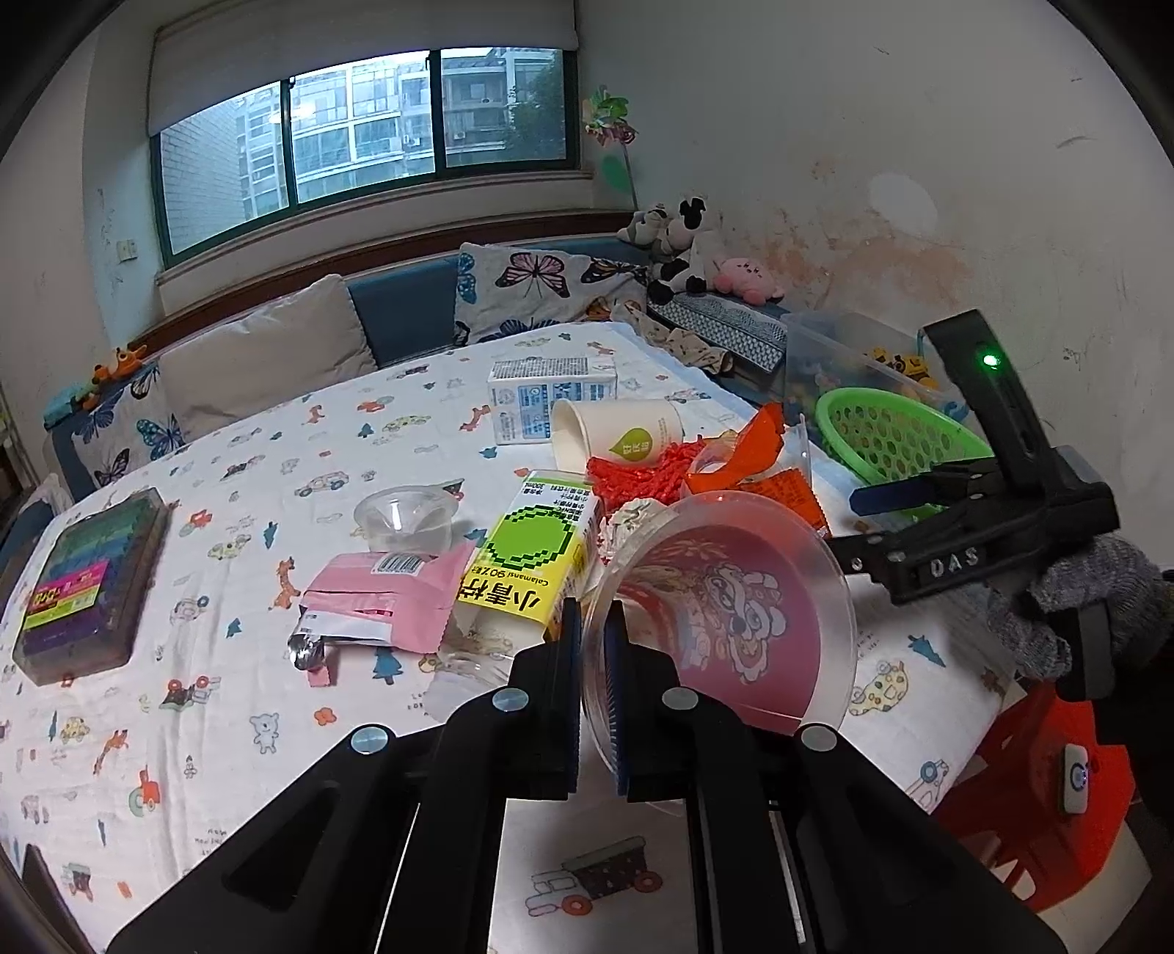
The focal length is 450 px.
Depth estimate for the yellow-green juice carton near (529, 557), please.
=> 22.7 centimeters
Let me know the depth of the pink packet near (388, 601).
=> 20.3 centimeters
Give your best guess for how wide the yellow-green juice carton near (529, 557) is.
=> 5.7 centimeters
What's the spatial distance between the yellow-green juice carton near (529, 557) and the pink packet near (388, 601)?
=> 7.5 centimeters
